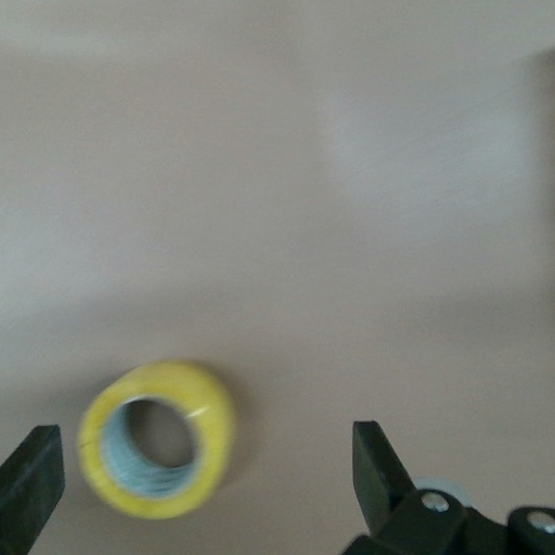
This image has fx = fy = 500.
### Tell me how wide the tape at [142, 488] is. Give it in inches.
4.6 in

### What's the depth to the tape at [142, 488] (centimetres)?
37.6 cm

